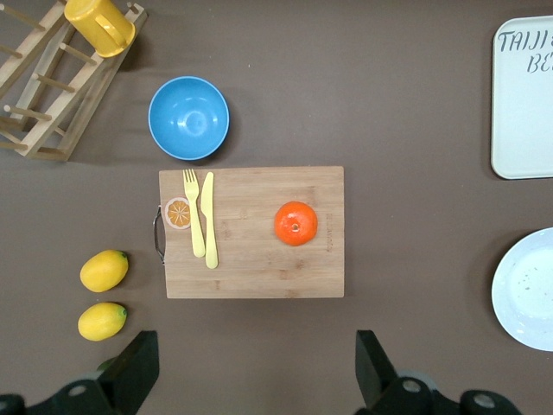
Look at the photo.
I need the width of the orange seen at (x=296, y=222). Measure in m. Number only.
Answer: 0.069
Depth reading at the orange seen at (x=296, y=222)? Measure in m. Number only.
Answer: 0.542
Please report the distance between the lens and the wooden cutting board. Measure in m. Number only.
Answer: 0.611
